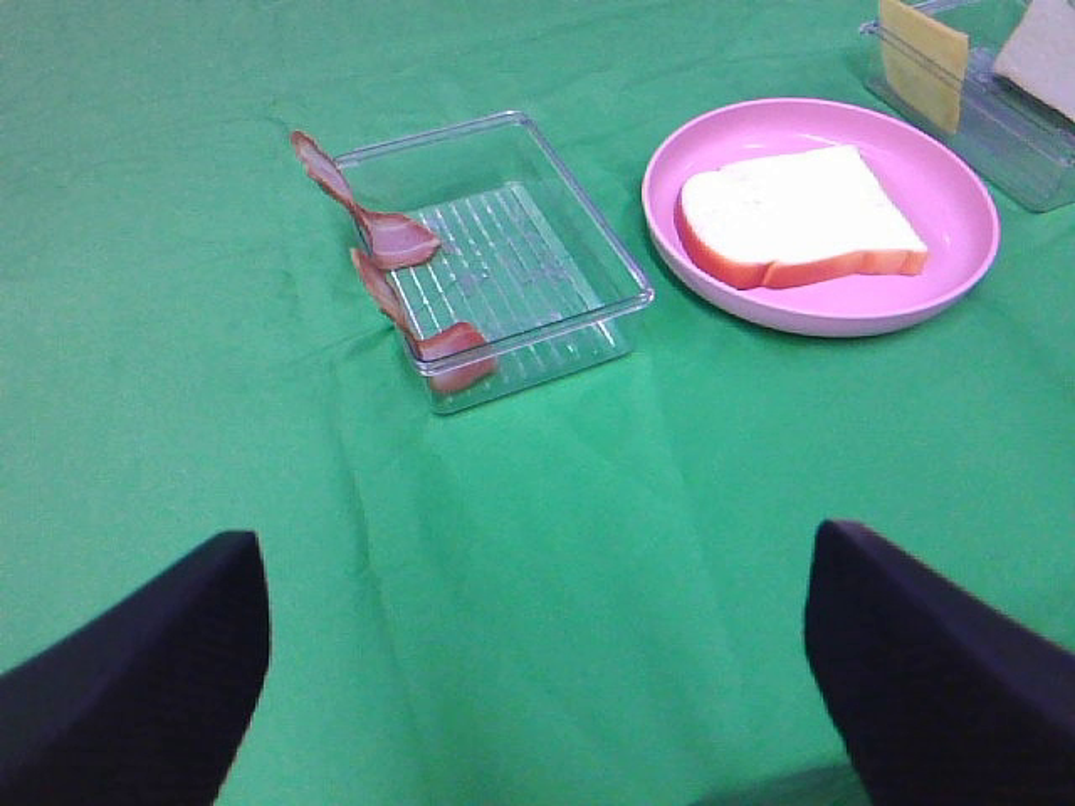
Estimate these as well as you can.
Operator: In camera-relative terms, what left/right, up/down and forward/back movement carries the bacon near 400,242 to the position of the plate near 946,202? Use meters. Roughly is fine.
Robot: right: 0.35, up: 0.03, forward: 0.00
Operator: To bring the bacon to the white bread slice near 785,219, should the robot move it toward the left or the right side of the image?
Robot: right
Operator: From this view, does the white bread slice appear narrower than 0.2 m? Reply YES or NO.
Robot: YES
